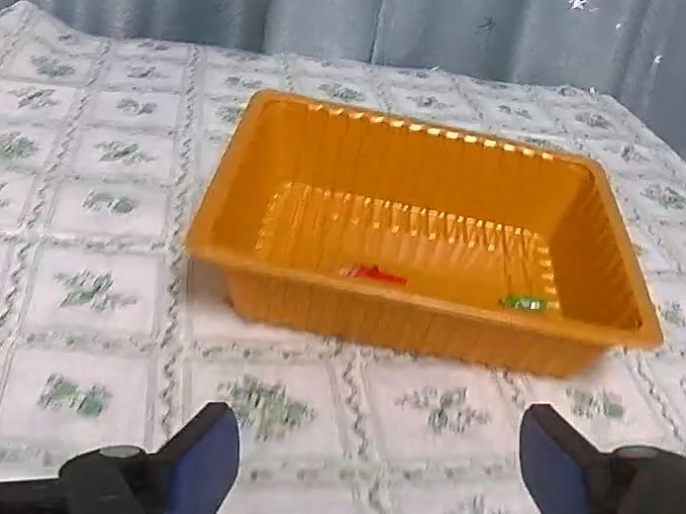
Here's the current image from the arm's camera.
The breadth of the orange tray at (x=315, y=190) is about 274 mm.
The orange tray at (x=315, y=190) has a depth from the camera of 570 mm.
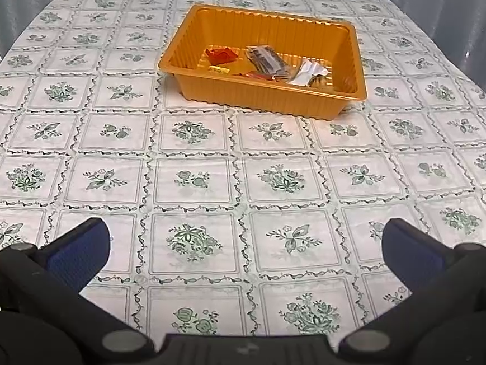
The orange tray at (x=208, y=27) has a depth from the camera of 697 mm.
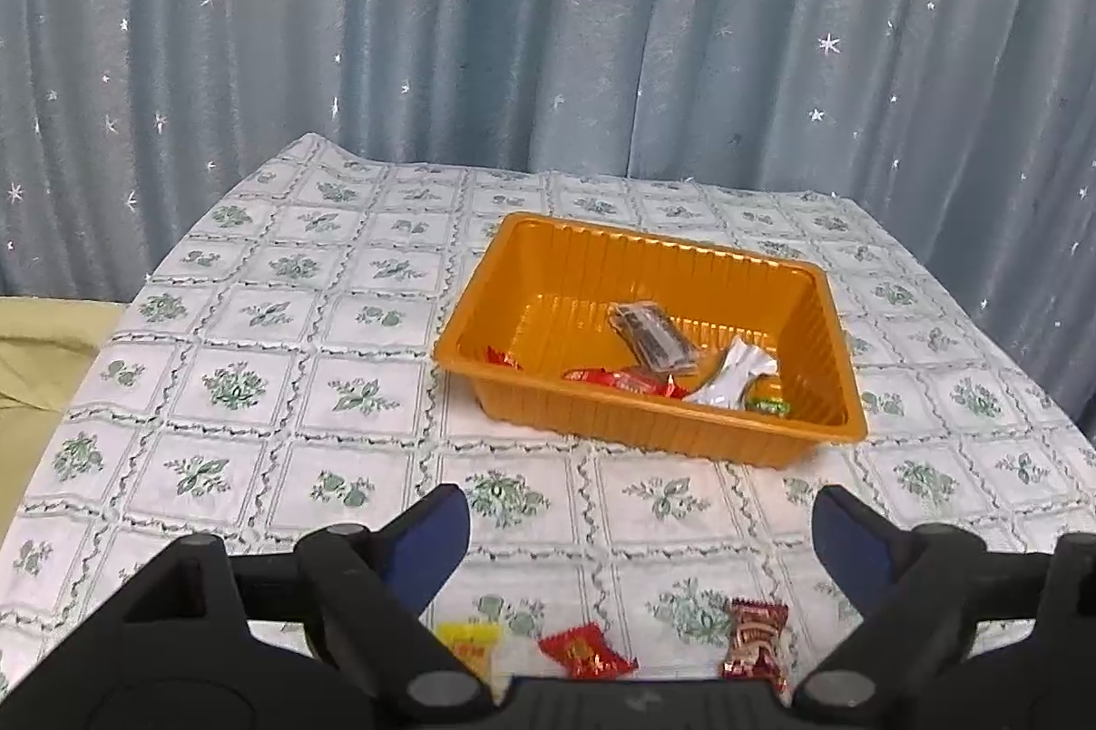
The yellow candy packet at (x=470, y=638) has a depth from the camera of 305 mm.
